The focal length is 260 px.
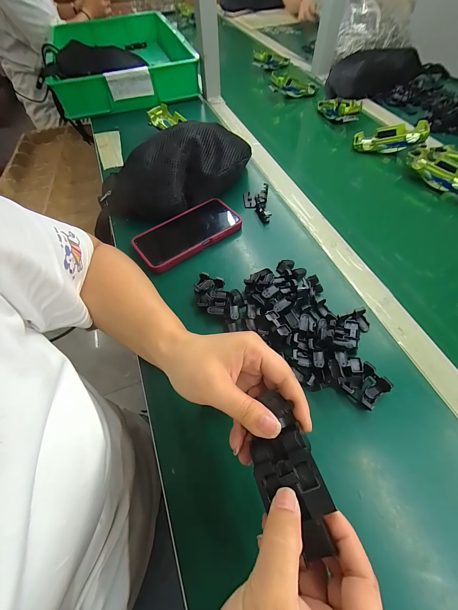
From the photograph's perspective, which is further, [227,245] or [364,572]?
[227,245]

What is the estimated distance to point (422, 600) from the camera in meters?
0.200

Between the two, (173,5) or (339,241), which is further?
(173,5)

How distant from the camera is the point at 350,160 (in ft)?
1.849

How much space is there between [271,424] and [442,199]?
529 millimetres

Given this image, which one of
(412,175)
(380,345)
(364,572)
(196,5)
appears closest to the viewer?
(364,572)

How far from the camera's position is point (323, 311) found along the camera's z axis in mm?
341

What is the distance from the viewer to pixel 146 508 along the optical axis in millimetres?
330

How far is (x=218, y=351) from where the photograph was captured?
0.207 metres

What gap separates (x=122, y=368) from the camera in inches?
42.18

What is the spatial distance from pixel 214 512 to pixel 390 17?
1102mm

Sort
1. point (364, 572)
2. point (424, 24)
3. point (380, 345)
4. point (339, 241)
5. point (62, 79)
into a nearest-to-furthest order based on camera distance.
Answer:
point (364, 572)
point (380, 345)
point (339, 241)
point (62, 79)
point (424, 24)

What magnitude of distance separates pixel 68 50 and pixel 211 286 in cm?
76.3

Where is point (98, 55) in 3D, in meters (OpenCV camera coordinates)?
(-0.318, -0.606, 0.635)

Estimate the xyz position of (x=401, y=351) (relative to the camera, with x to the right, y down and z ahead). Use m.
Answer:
(0.204, 0.054, 0.309)

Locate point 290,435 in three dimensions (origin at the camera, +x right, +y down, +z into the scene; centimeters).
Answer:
(4.4, 9.4, 18.8)

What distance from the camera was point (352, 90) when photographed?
0.627 meters

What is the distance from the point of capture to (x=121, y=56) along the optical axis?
628 millimetres

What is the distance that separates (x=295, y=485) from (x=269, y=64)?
1.037 meters

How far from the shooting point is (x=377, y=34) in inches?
26.85

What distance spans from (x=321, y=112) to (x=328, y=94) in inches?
4.00

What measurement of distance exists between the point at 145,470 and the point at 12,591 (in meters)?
0.213

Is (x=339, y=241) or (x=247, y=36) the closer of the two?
(x=339, y=241)
